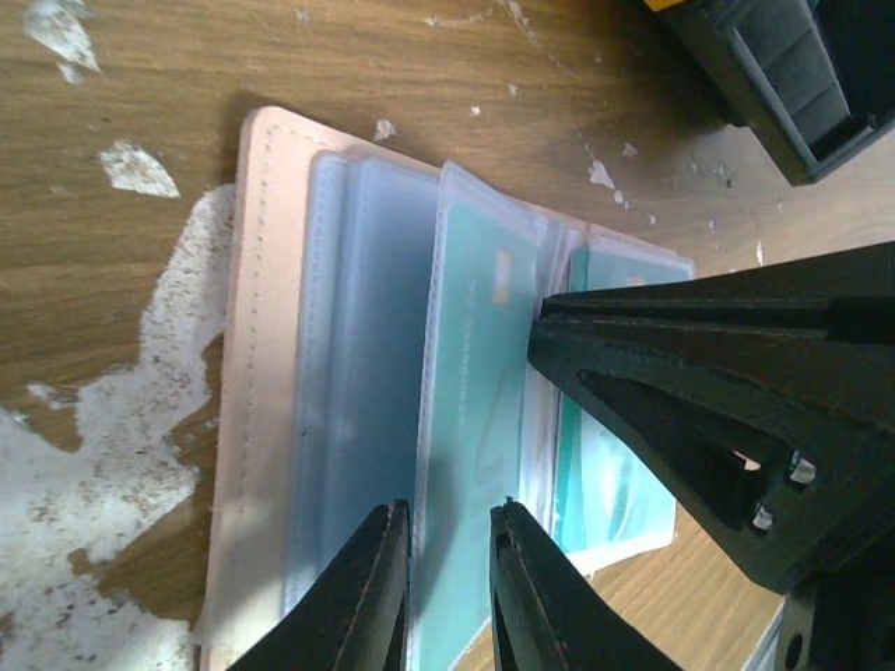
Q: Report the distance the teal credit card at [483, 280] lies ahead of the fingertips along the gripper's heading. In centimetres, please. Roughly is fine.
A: 4 centimetres
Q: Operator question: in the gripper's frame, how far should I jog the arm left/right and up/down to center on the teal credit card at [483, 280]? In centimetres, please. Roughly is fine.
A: 1 centimetre right and 3 centimetres up
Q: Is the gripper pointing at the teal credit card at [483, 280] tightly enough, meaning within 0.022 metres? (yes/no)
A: no
